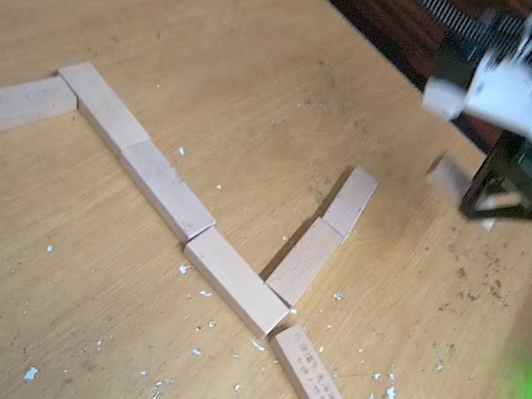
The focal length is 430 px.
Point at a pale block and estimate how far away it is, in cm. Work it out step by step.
Position in the image: (214, 257)
Endpoints: (196, 237), (275, 325)
Apparent span = sqrt((275 - 196)^2 + (325 - 237)^2) = 118 px
Real span ≈ 8.9 cm
Distance from the camera = focal length * real span / apparent span = 430 * 8.9 / 118 = 32.4 cm
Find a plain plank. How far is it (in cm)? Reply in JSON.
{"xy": [9, 108], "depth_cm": 32.7}
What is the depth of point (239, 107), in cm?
44.4
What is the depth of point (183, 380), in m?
0.295
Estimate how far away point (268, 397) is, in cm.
31.4
